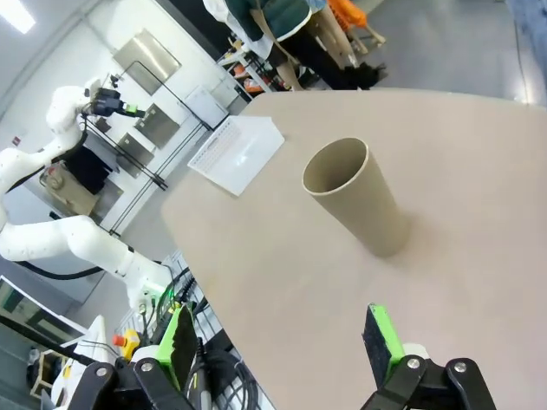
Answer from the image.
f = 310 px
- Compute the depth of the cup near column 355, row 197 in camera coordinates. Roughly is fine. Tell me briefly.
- Looks like 32 cm.
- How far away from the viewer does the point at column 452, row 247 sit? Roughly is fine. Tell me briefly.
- Depth: 35 cm.
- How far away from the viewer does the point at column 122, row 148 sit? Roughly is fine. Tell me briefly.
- Depth: 372 cm.
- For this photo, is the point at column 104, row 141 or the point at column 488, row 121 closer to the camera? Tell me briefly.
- It's the point at column 488, row 121.
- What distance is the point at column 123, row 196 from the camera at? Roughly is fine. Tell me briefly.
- It's roughly 385 cm from the lens.
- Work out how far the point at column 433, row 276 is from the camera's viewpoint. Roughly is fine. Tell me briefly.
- It's roughly 35 cm from the lens.
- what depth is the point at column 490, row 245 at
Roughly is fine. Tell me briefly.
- Its depth is about 32 cm.
